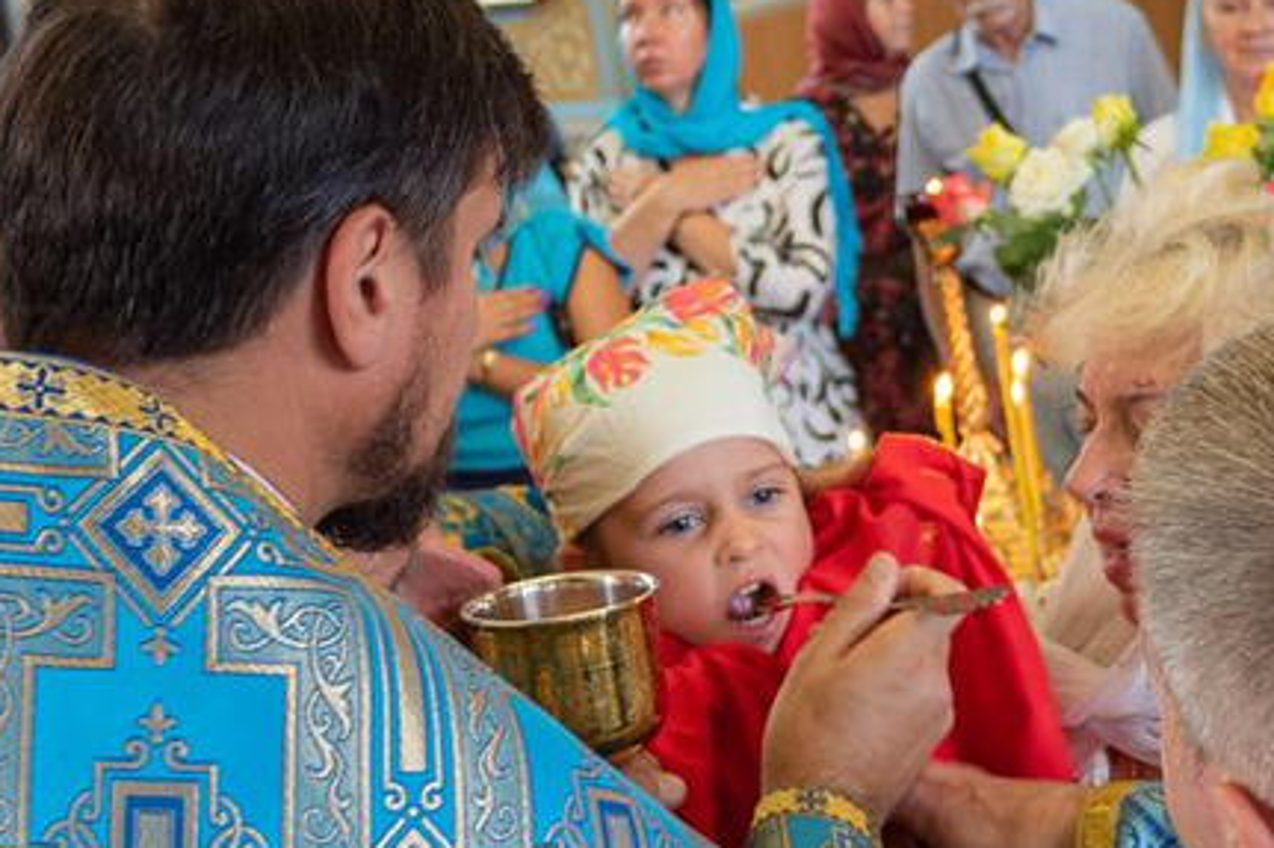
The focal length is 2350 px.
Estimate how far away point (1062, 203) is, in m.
3.668
